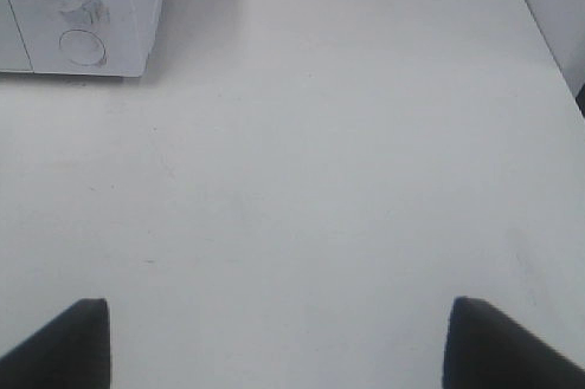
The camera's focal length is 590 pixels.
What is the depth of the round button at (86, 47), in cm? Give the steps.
True span ≈ 3.5 cm
Opposite edges: (59, 47), (103, 47)
Span in the image = 103 - 59 = 44 px
Depth = focal length · true span / span in the image = 590 · 3.5 / 44 = 46.9 cm
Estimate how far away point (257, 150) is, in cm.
48.6
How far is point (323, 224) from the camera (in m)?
0.44
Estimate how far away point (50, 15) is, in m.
0.46
